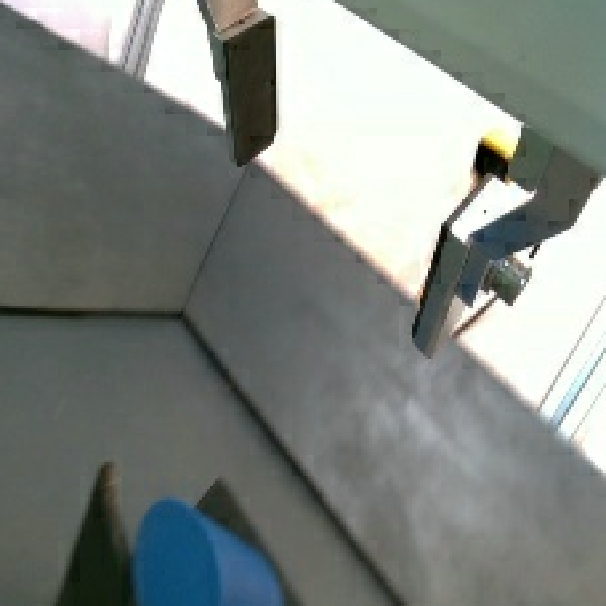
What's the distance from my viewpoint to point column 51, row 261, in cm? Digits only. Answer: 37.8
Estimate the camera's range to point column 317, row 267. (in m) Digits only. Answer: 0.515
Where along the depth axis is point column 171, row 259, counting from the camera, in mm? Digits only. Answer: 489
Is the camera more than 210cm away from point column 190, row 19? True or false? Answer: false
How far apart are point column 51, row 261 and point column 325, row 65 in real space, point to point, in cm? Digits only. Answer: 45.6
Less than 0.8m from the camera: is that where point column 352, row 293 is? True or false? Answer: true
